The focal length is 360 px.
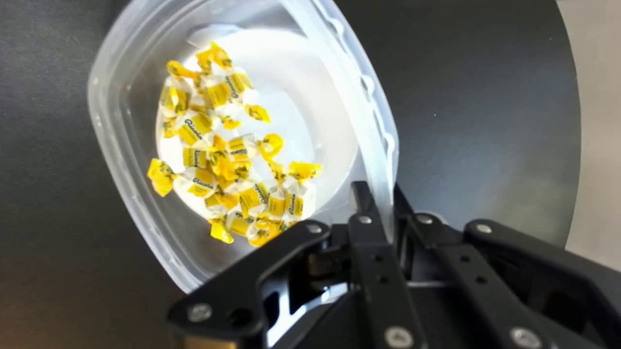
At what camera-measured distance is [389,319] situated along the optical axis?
2.89 inches

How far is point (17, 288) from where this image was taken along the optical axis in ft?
1.086

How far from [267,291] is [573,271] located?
85mm

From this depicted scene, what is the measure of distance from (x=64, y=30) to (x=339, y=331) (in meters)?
0.329

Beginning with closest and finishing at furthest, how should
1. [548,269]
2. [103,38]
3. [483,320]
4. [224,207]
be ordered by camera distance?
[483,320] → [548,269] → [224,207] → [103,38]

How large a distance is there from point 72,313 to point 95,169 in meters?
0.152

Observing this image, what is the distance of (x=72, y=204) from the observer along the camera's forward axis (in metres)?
0.326

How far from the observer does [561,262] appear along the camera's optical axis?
0.335ft

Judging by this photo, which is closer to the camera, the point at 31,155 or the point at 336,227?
the point at 336,227

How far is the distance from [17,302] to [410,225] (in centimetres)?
38.8

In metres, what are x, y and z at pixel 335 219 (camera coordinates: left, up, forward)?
(-0.015, -0.027, 0.217)

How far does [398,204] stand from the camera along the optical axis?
14.6cm

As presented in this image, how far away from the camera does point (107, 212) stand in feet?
1.114

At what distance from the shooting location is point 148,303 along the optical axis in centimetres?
38.1

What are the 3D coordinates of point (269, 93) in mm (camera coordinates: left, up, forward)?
(27, 51, 221)

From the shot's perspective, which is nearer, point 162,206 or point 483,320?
point 483,320

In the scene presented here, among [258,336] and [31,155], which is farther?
[31,155]

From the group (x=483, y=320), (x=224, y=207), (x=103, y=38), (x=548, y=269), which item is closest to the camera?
(x=483, y=320)

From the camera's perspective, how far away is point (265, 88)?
22.1 centimetres

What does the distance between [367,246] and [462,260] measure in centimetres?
2.6

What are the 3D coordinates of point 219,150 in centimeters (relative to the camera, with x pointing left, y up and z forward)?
(5.7, 1.6, 21.8)

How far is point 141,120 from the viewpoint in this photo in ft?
0.742
